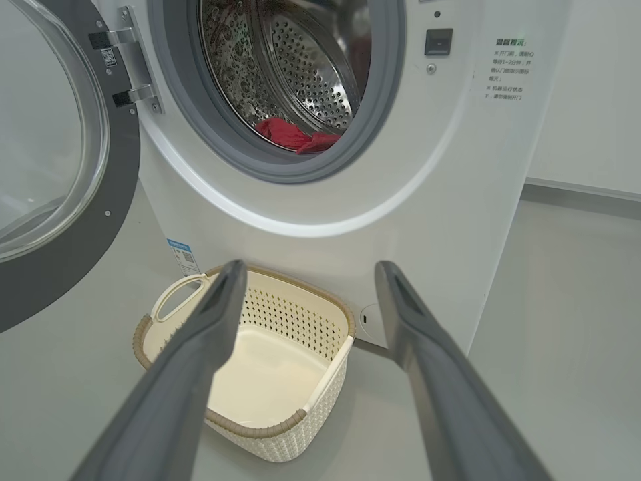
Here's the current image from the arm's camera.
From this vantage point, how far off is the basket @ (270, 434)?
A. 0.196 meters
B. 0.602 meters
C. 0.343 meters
C
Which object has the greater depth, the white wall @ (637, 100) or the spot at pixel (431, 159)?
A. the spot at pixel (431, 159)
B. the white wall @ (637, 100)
B
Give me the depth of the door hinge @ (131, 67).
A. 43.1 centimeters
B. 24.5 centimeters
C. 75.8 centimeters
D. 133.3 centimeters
A
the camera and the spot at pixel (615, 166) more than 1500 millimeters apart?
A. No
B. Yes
A
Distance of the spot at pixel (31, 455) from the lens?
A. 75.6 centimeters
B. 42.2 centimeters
B
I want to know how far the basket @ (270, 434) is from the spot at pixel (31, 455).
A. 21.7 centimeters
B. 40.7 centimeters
B
